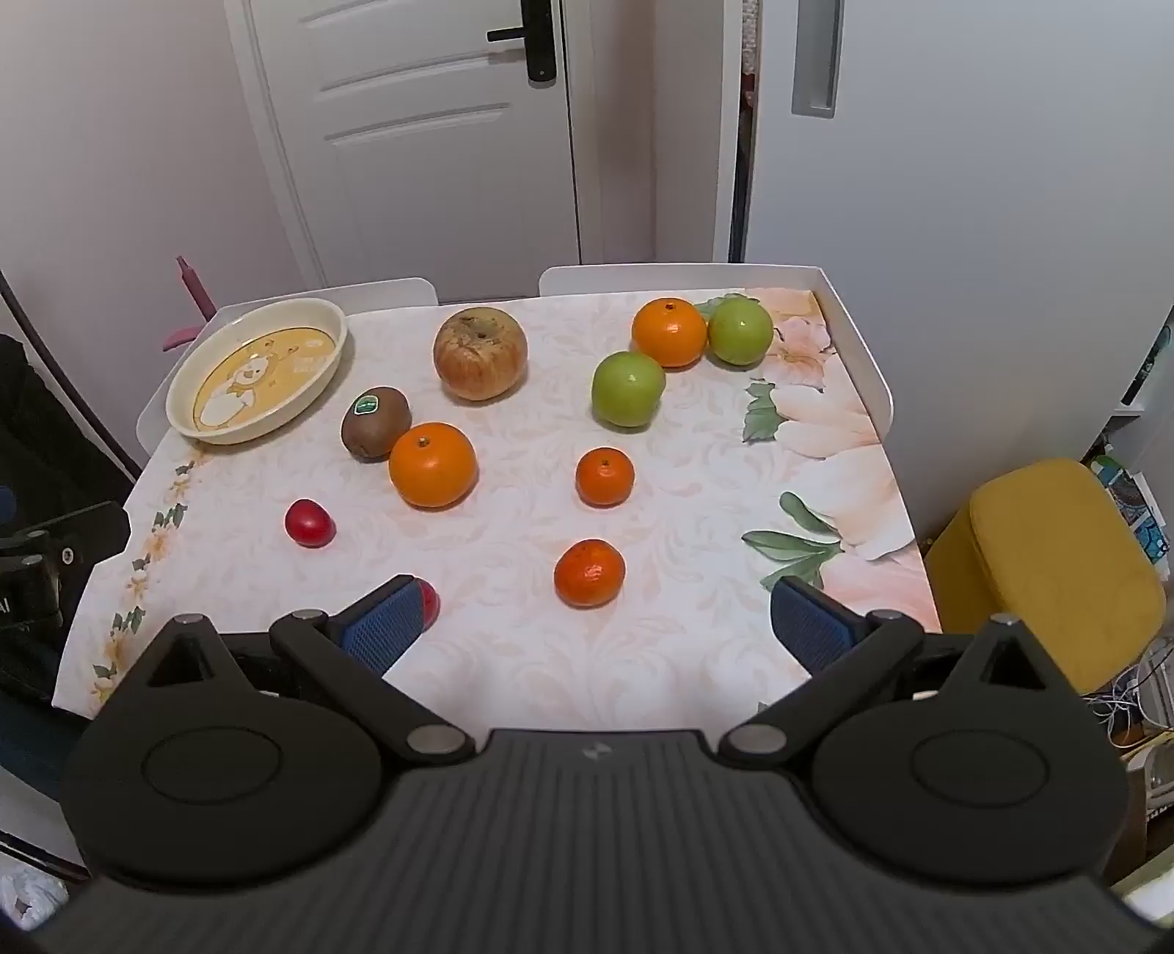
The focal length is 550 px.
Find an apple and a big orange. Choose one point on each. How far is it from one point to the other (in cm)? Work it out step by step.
Apple: at (629, 382), depth ≈ 36.7 cm
Big orange: at (434, 461), depth ≈ 33.4 cm
Offset in the image plane ≈ 13.5 cm
Depth offset = 36.7 - 33.4 = 3.3 cm
Straight-line distance = √(offset in the image plane² + depth offset²) = √(13.5² + 3.3²) = 13.9 cm
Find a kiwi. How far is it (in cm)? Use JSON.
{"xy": [376, 419], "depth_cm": 37.0}
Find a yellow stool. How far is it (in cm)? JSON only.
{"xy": [1041, 548], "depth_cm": 63.2}
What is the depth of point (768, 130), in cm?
44.3
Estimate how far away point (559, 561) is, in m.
0.301
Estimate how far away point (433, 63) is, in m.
0.986
